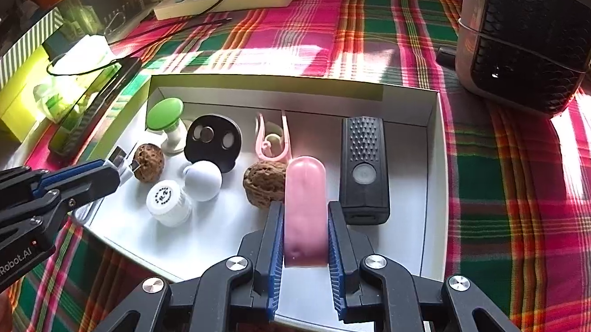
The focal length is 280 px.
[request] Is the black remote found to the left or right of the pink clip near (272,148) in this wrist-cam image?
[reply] Right.
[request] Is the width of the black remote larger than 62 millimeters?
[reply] No.
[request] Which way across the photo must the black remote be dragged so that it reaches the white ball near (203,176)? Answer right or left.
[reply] Left.
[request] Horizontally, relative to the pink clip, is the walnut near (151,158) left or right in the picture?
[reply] Left.
